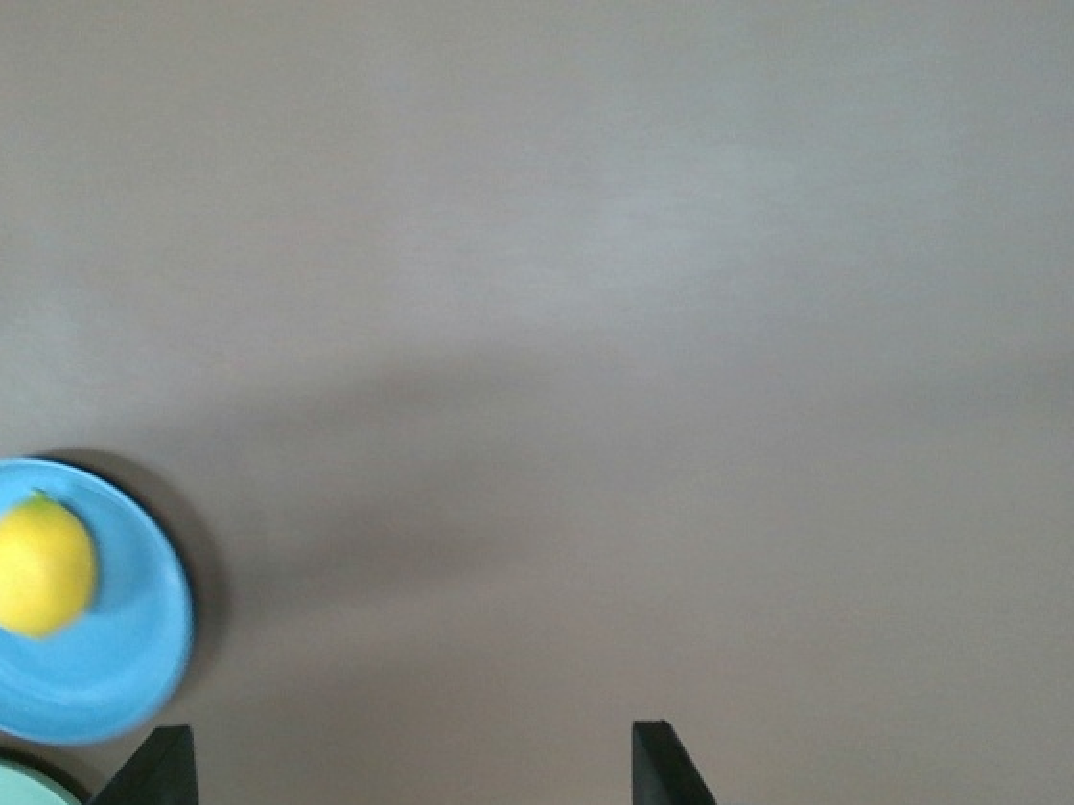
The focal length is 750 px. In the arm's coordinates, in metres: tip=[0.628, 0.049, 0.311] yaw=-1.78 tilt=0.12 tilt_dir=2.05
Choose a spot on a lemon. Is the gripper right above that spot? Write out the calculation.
Lemon: pixel (33, 566)
Spot straight below the gripper: (488, 463)
Offset right in the picture: about -0.265 m
Offset up in the picture: about -0.050 m
Picture right, in the arm's axes = (cos(yaw), sin(yaw)) = (cos(-1.78), sin(-1.78)) = (-0.208, -0.978)
Picture up, in the arm's axes = (-sin(yaw), cos(yaw)) = (0.978, -0.208)
Move = offset right * picture right + offset up * picture up = -0.265 * (-0.208, -0.978) + (-0.050) * (0.978, -0.208) = (0.006, 0.270) m
Target = tip + move = (0.628, 0.049) + (0.006, 0.270) = (0.634, 0.319) m
Length of the move = sqrt(0.006^2 + 0.270^2) = 0.270 m
Lined up (within 0.02 m)? 0.270 >= 0.02, so no
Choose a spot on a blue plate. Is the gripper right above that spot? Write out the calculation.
Blue plate: pixel (127, 671)
Spot straight below the gripper: (488, 463)
Offset right in the picture: about -0.247 m
Offset up in the picture: about -0.143 m
Picture right, in the arm's axes = (cos(yaw), sin(yaw)) = (cos(-1.78), sin(-1.78)) = (-0.208, -0.978)
Picture up, in the arm's axes = (-sin(yaw), cos(yaw)) = (0.978, -0.208)
Move = offset right * picture right + offset up * picture up = -0.247 * (-0.208, -0.978) + (-0.143) * (0.978, -0.208) = (-0.088, 0.271) m
Target = tip + move = (0.628, 0.049) + (-0.088, 0.271) = (0.540, 0.320) m
Length of the move = sqrt((-0.088)^2 + 0.271^2) = 0.285 m
Lined up (within 0.02 m)? 0.285 >= 0.02, so no
